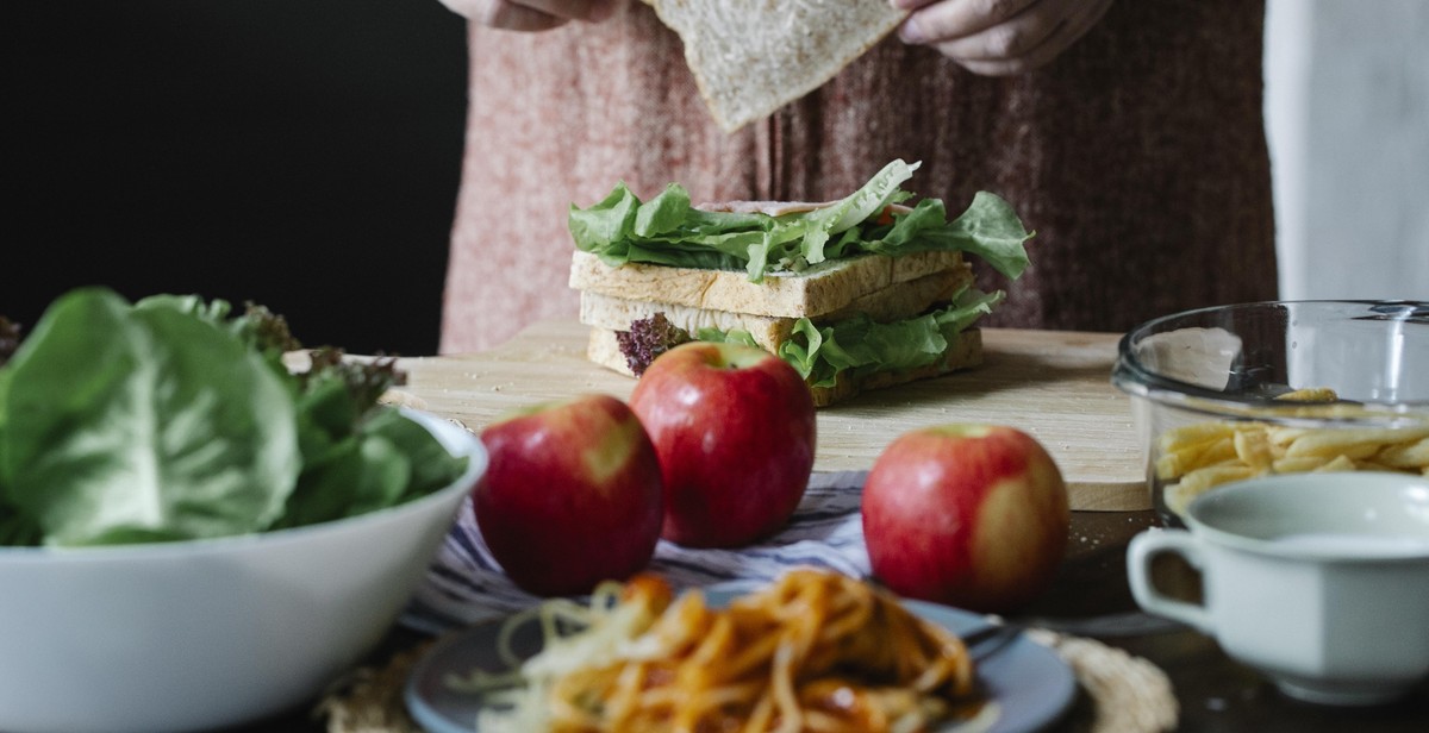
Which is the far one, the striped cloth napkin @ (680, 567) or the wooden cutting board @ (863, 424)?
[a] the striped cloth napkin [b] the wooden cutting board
b
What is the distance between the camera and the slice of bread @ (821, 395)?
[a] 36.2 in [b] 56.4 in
a
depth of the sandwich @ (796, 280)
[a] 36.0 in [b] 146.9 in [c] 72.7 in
a
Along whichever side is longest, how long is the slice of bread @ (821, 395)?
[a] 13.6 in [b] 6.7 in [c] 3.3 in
b
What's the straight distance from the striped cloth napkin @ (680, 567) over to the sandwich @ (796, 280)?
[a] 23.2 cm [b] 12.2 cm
a
